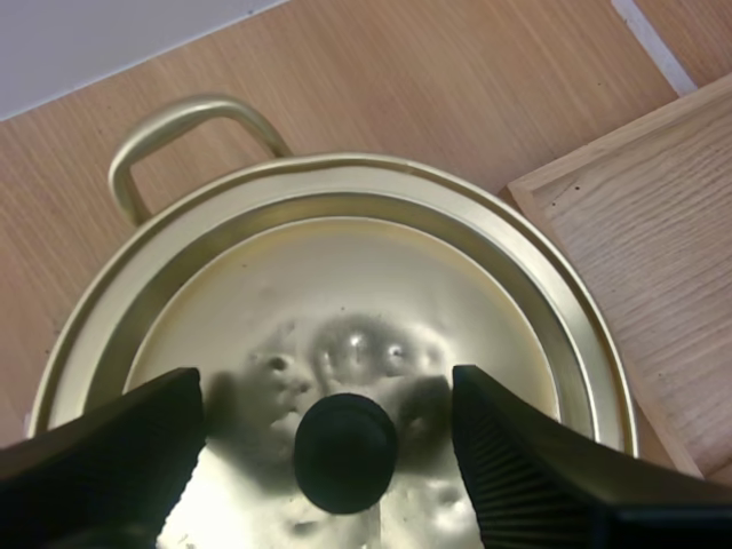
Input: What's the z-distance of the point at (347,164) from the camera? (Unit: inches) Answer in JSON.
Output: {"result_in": 5.4}
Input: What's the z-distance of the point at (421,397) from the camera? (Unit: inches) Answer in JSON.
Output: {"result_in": 5.0}
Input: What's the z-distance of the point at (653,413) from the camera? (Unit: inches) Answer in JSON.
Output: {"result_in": 7.1}
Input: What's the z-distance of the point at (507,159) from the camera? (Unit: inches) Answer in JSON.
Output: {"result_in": 8.9}
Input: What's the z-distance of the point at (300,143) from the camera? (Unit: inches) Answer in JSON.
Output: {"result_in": 8.7}
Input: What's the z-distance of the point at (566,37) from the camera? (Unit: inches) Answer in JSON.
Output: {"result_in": 9.5}
